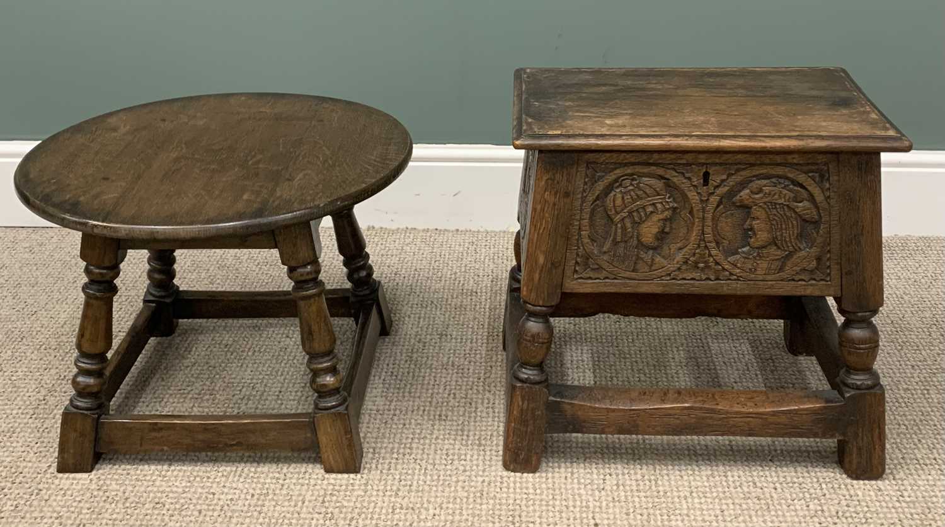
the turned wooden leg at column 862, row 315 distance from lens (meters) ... 1.73
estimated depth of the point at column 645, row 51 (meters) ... 2.31
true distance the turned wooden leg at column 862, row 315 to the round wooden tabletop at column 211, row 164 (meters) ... 0.78
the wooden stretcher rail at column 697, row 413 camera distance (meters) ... 1.78
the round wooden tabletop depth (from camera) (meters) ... 1.77
